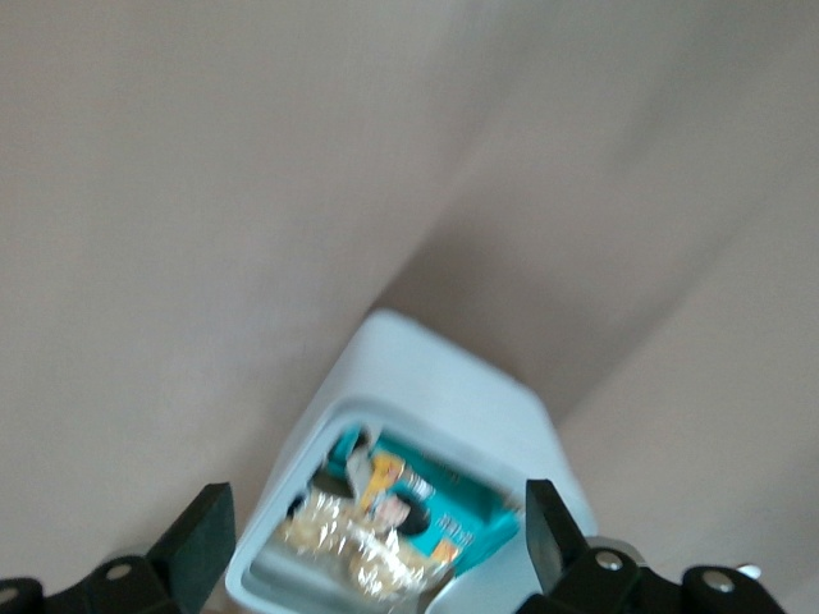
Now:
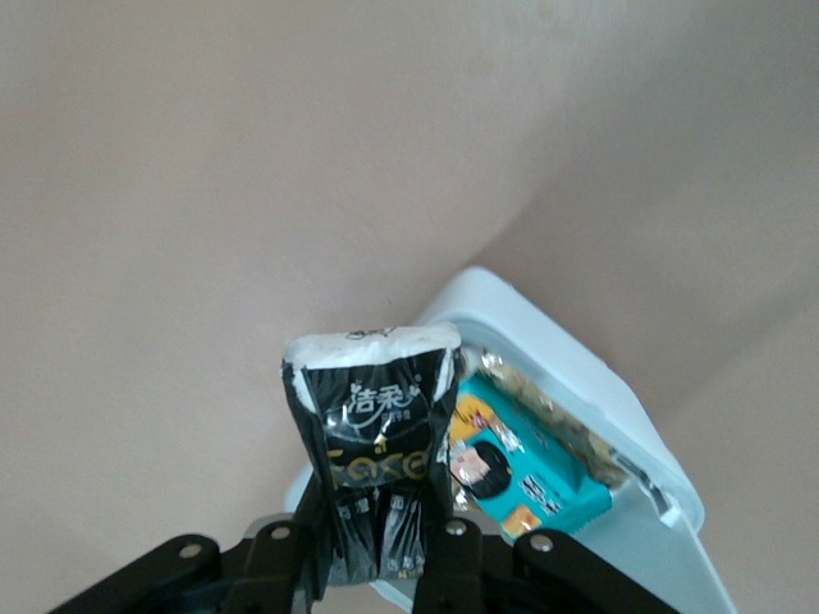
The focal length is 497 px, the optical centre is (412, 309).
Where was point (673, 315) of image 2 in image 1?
[568, 330]
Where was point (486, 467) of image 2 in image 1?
[408, 509]
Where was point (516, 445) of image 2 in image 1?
[429, 490]
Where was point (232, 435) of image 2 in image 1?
[174, 488]
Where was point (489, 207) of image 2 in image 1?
[384, 253]
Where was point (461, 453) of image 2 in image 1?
[384, 499]
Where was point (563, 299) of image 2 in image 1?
[467, 328]
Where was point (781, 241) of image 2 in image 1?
[652, 255]
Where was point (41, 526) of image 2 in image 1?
out of view
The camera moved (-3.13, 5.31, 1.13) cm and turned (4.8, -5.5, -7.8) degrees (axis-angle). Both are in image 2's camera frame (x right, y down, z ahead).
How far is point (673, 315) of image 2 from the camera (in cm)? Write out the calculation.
In image 1: (568, 330)
Lens distortion: small
With the camera's turn undone = (568, 330) rotated by (-4.8, 5.5, 7.8) degrees = (616, 399)
Disparity in y = 399 - 315 = 84 px
Pixels from centre = 399 - 309 = 90 px
Depth = (focal length · move down - pixels from centre · move ahead) / disparity = (497 · 5.31 - 90 · 1.13) / 84 = (2639.07 - 101.7) / 84 = 2537.37 / 84 = 30.2 cm
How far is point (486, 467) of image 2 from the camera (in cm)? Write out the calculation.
In image 1: (408, 509)
Lens distortion: small
With the camera's turn undone = (408, 509) rotated by (-4.8, 5.5, 7.8) degrees = (425, 560)
Disparity in y = 560 - 467 = 93 px
Pixels from centre = 560 - 309 = 251 px
Depth = (focal length · move down - pixels from centre · move ahead) / disparity = (497 · 5.31 - 251 · 1.13) / 93 = (2639.07 - 283.63) / 93 = 2355.44 / 93 = 25.3 cm
